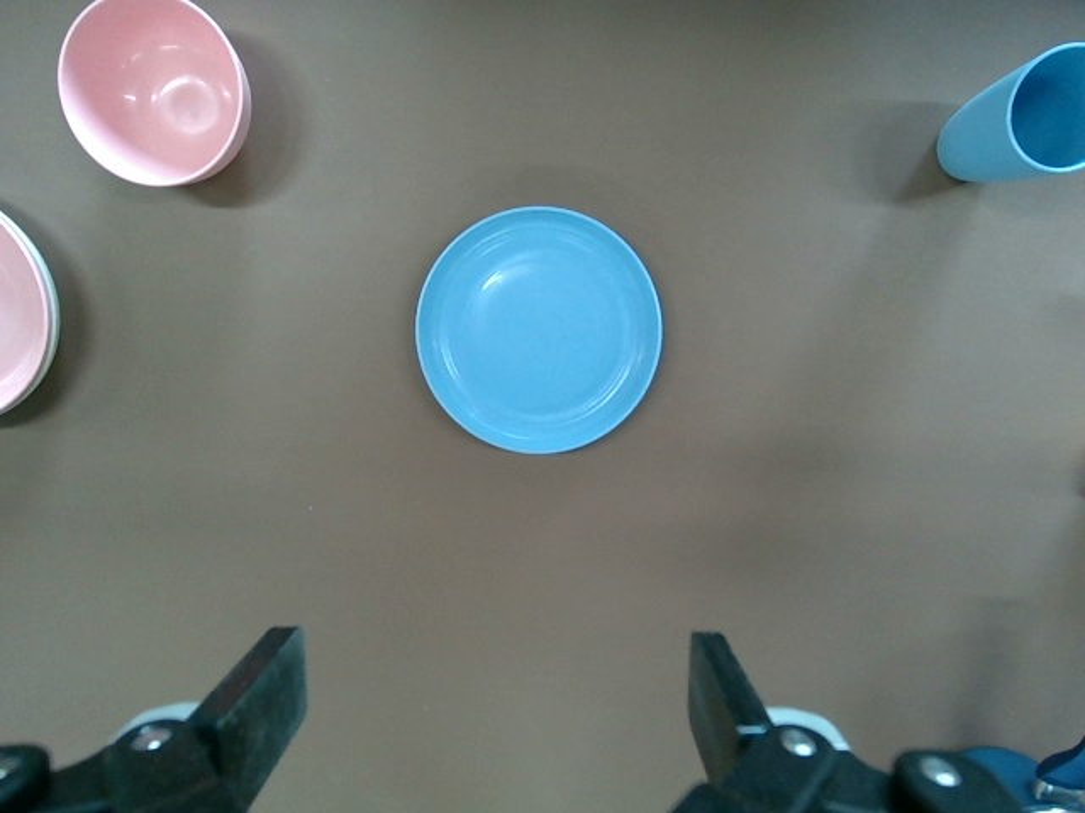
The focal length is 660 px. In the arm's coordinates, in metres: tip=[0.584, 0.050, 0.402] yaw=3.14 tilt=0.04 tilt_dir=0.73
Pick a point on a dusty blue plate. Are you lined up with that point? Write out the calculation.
Dusty blue plate: pixel (539, 329)
Going straight down, the gripper lands at: (544, 412)
Gap right in the picture ~ -0.002 m
Gap up in the picture ~ 0.070 m
Picture right, in the arm's axes = (cos(yaw), sin(yaw)) = (cos(3.14), sin(3.14)) = (-1.000, 0.002)
Picture up, in the arm's axes = (-sin(yaw), cos(yaw)) = (-0.002, -1.000)
Move = gap right * picture right + gap up * picture up = -0.002 * (-1.000, 0.002) + 0.070 * (-0.002, -1.000) = (0.002, -0.070) m
New position = tip + move = (0.584, 0.050) + (0.002, -0.070) = (0.586, -0.020) m
Length of the move = sqrt(0.002**2 + (-0.070)**2) = 0.070 m
Lined up (within 0.02 m)? 0.070 >= 0.02, so no
